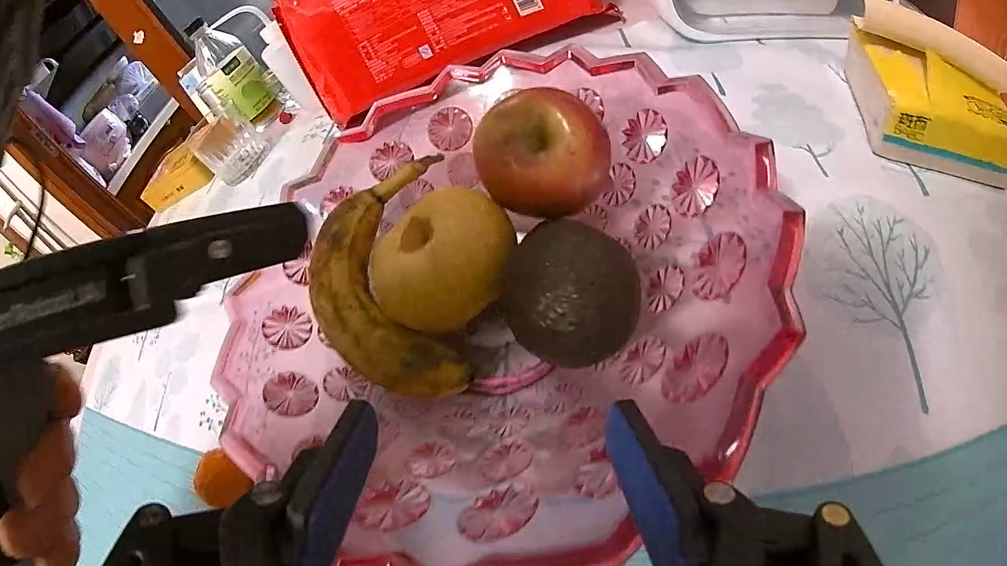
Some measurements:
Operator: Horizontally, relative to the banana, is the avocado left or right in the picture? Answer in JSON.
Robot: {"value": "right"}
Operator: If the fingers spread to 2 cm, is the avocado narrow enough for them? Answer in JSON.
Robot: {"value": false}
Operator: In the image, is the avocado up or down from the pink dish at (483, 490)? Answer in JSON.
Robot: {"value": "up"}
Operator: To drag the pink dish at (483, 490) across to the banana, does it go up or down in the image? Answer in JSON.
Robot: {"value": "up"}
